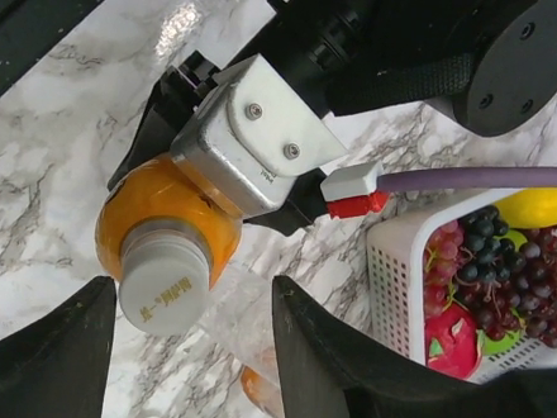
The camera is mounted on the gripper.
- Does the bottle @ <167, 240> come before or after the image centre in a right-to-left scan?
- After
- Is the white cap @ <165, 267> closer to the image's left edge than to its right edge?
- Yes
